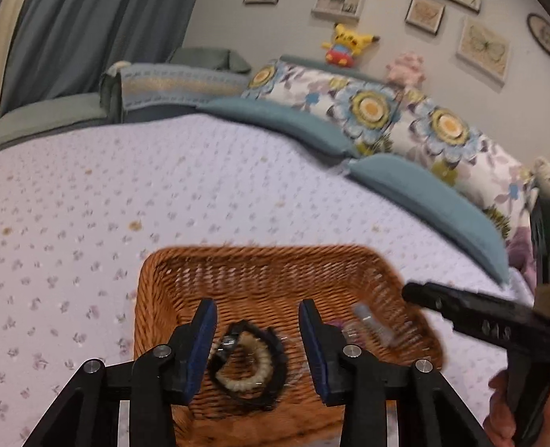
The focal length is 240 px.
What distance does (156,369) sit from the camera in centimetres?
6.1

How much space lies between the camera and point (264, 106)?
2.752 ft

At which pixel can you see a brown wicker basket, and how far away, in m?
[265,263], 0.257 m

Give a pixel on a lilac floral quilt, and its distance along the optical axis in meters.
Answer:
(146,191), 0.386 meters

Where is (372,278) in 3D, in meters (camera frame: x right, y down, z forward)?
(0.129, 0.071, 0.299)

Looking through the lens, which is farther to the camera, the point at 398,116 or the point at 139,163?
the point at 398,116

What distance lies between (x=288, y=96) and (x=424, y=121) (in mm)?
564

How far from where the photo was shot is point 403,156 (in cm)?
78.2

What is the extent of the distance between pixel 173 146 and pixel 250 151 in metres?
0.22

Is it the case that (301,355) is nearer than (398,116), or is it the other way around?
(301,355)

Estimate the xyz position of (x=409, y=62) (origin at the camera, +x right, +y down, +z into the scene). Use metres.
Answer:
(0.634, -0.756, 0.824)

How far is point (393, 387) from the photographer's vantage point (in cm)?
6.1

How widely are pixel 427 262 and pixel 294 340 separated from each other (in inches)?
16.07

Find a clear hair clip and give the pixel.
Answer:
(374, 324)

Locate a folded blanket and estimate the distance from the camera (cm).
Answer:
(178, 85), 84.8 cm

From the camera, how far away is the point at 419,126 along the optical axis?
2.468ft

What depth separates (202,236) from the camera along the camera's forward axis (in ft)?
1.10

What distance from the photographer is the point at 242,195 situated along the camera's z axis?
46.8cm

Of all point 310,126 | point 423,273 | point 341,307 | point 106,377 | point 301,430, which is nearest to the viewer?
point 106,377

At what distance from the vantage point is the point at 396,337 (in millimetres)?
242

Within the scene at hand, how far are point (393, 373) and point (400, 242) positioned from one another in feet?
1.63
